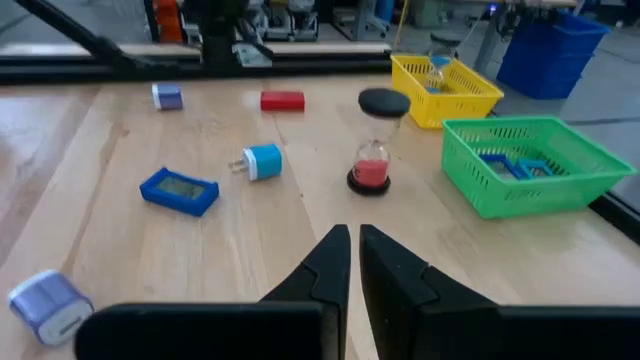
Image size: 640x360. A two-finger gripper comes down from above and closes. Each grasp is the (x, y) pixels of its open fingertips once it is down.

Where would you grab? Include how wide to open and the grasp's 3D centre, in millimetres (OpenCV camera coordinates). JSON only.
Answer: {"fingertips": [[233, 185], [283, 154]], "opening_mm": 73, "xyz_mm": [-64, -14, 341]}

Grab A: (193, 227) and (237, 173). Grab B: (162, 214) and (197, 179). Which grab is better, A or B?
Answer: B

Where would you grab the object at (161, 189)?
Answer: [[136, 188], [226, 203]]

